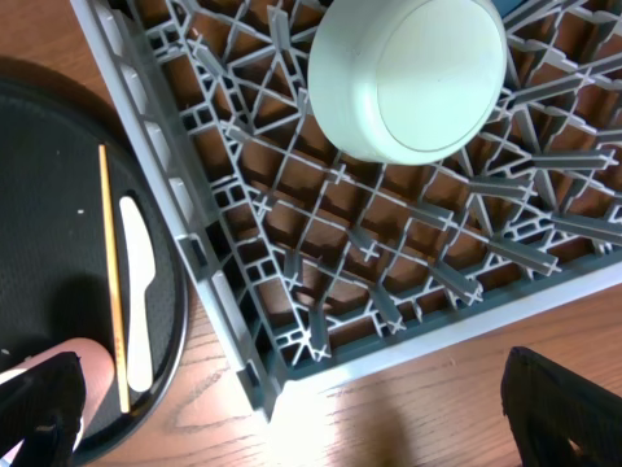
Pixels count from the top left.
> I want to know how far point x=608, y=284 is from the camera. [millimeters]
~346 millimeters
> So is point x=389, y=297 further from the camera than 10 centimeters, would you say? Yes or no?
yes
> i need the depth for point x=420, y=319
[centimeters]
~35.9 centimeters
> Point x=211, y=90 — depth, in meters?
~0.326 meters
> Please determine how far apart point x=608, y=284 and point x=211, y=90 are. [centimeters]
~35.1 centimeters
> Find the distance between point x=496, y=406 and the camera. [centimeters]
~39.3 centimeters
